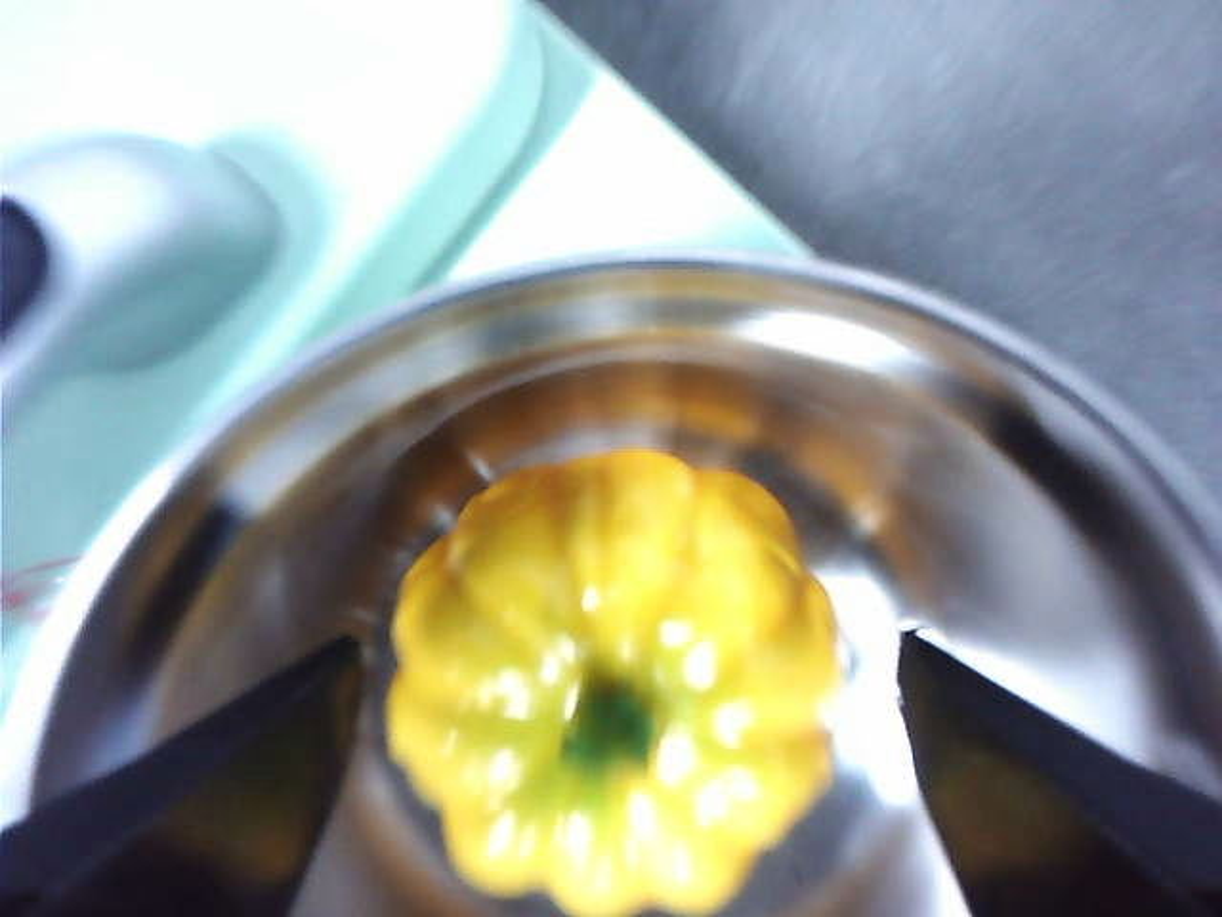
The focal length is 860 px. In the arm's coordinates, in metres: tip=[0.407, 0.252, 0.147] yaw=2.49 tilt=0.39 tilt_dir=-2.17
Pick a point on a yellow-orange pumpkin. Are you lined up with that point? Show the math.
Yellow-orange pumpkin: pixel (611, 669)
Going straight down, the gripper lands at: (633, 653)
Offset right in the picture ≈ -0.003 m
Offset up in the picture ≈ -0.002 m
Picture right, in the arm's axes = (cos(yaw), sin(yaw)) = (cos(2.49), sin(2.49)) = (-0.795, 0.606)
Picture up, in the arm's axes = (-sin(yaw), cos(yaw)) = (-0.606, -0.795)
Move = offset right * picture right + offset up * picture up = -0.003 * (-0.795, 0.606) + (-0.002) * (-0.606, -0.795) = (0.004, 0.000) m
Target = tip + move = (0.407, 0.252) + (0.004, 0.000) = (0.411, 0.252) m
Distance to move = sqrt(0.004^2 + 0.000^2) = 0.004 m
Lined up (within 0.02 m)? 0.004 < 0.02, so yes
